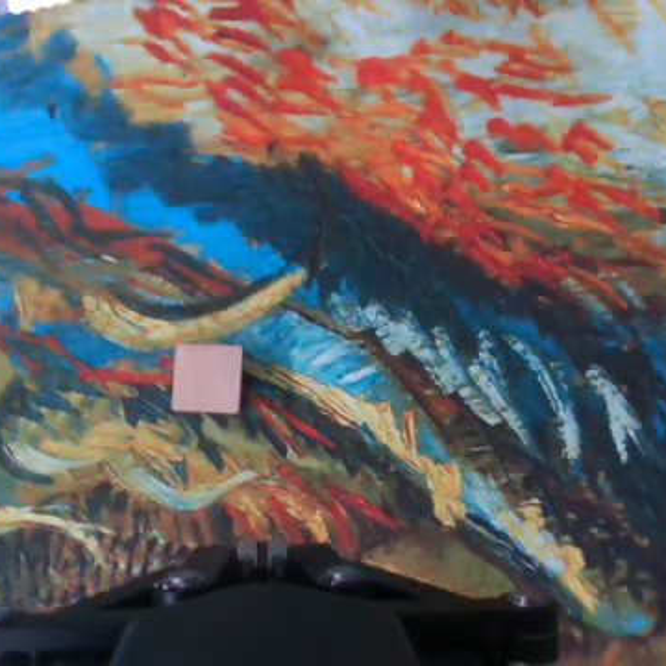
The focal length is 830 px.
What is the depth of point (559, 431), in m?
0.394
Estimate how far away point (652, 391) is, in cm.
39.5
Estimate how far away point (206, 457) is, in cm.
39.0
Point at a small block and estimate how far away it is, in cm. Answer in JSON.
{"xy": [208, 363], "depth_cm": 36.3}
